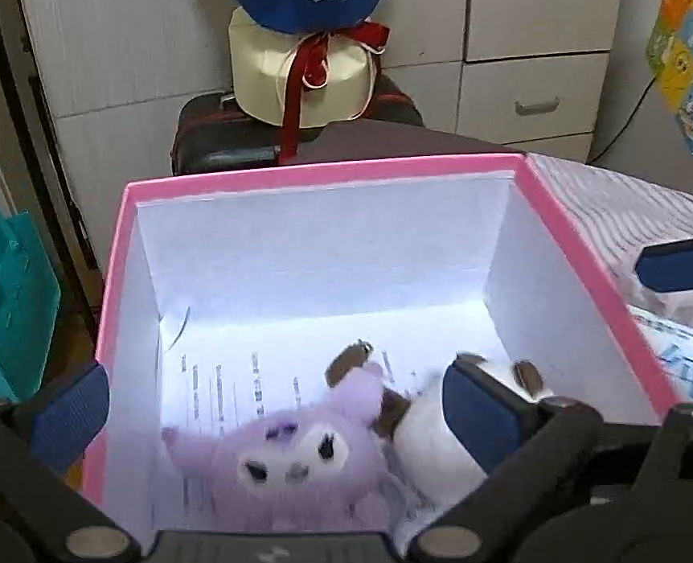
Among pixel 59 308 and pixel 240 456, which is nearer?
pixel 240 456

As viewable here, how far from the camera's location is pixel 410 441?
0.838 feet

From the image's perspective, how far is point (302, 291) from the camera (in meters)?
0.336

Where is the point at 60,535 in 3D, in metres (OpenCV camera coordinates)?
(-0.031, 0.030, 0.059)

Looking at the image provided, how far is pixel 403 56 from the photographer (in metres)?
0.946

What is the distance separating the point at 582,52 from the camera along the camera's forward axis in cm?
103.7

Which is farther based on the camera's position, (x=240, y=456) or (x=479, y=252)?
(x=479, y=252)

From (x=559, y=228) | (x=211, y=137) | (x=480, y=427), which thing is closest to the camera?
(x=480, y=427)

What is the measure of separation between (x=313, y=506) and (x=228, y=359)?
0.118 meters

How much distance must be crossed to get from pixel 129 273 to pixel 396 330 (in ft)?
0.526

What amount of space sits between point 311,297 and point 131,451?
0.150 metres

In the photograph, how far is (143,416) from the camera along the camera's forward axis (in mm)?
252

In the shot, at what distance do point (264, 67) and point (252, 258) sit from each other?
17.83 inches

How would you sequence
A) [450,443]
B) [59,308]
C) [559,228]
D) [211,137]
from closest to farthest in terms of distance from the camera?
[450,443]
[559,228]
[211,137]
[59,308]

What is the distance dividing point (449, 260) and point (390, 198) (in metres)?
0.060

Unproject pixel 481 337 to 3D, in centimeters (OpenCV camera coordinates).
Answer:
(8.0, 3.3, 35.0)

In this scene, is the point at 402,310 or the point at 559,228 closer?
the point at 559,228

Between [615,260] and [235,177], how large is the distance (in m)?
0.278

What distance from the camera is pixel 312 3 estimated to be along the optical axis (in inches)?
23.45

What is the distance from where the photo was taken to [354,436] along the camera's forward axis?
0.263 metres

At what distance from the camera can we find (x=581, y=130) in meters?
1.176

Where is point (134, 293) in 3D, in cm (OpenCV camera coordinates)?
(-9.6, 0.6, 26.3)

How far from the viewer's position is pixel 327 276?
33.1 cm
